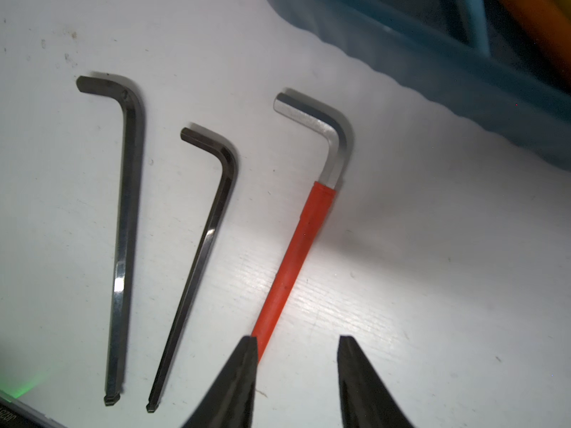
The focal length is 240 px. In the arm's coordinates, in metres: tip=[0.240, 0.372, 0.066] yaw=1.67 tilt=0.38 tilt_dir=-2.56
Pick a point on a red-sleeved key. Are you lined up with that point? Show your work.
Red-sleeved key: at (296, 251)
Where the gripper would land: (310, 284)
Offset right in the image ≈ -0.009 m
Offset up in the image ≈ 0.022 m
Image right, in the arm's axes = (cos(yaw), sin(yaw)) = (cos(1.67), sin(1.67)) = (-0.099, 0.995)
Image up, in the arm's axes = (-sin(yaw), cos(yaw)) = (-0.995, -0.099)
Move = offset right × image right + offset up × image up = -0.009 × (-0.099, 0.995) + 0.022 × (-0.995, -0.099) = (-0.021, -0.011) m
Goal = tip + move = (0.240, 0.372) + (-0.021, -0.011) = (0.219, 0.361) m
Length of the move = √((-0.021)² + (-0.011)²) = 0.024 m
Lined up (within 0.02 m)? 0.024 ≥ 0.02, so no
